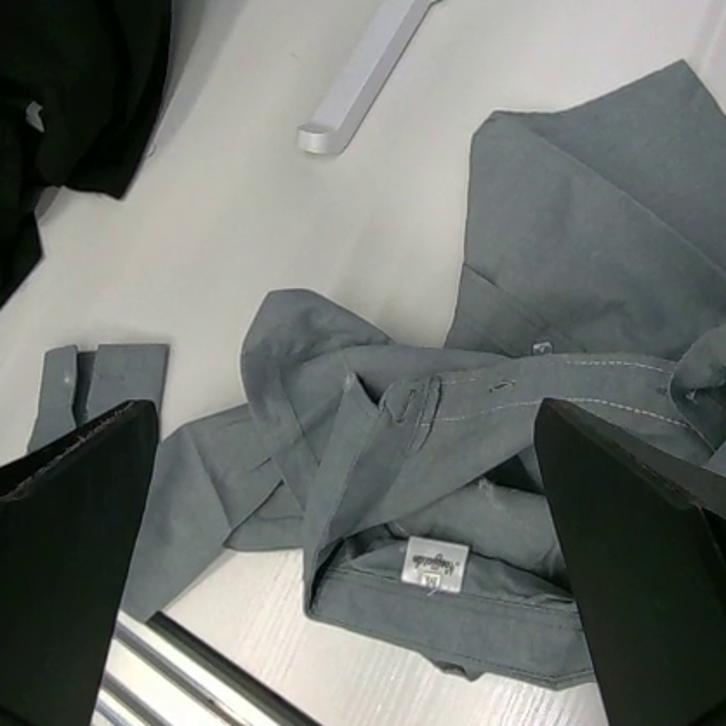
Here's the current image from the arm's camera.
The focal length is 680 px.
end effector tip to the crumpled grey shirt located at (605, 250) distance: 31.4 cm
